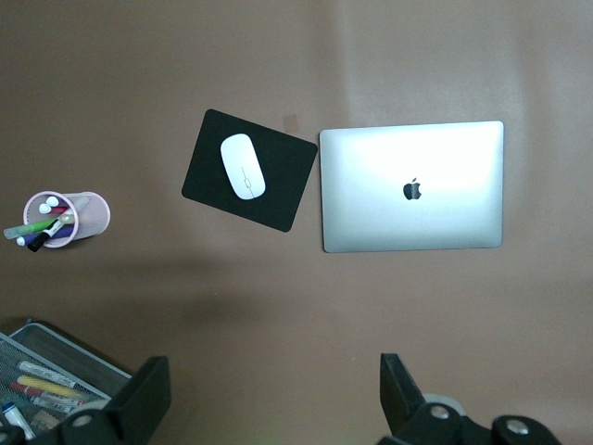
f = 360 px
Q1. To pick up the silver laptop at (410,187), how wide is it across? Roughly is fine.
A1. 210 mm

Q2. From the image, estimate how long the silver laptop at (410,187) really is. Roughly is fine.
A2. 301 mm

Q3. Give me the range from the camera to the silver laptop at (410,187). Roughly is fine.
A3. 607 mm

